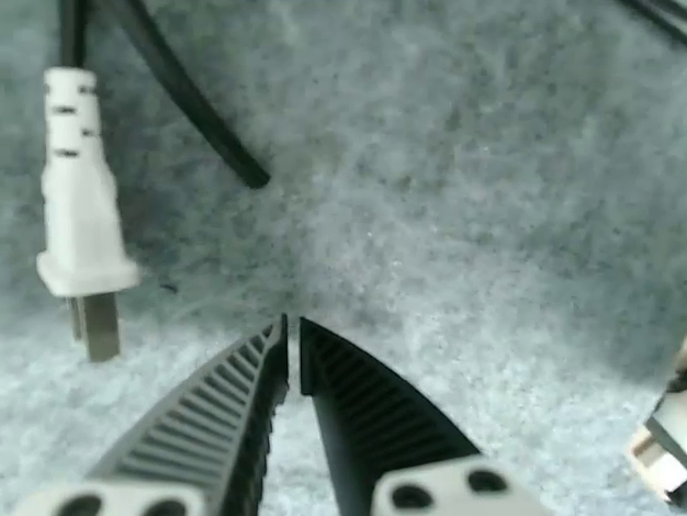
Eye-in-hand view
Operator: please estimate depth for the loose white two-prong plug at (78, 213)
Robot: 8.7 centimetres.
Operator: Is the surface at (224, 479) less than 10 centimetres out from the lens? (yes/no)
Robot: Yes.
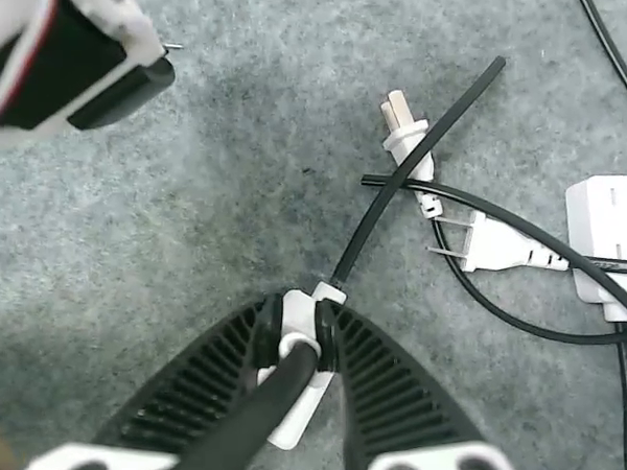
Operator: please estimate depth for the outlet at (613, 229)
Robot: 17.7 centimetres.
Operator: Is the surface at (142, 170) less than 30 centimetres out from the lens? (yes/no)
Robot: Yes.
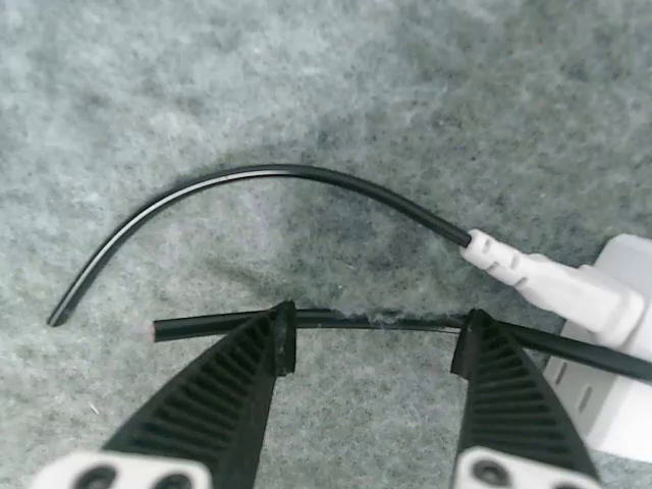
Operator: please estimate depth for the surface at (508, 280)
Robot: 11.3 centimetres.
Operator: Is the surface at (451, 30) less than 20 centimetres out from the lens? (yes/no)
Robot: Yes.
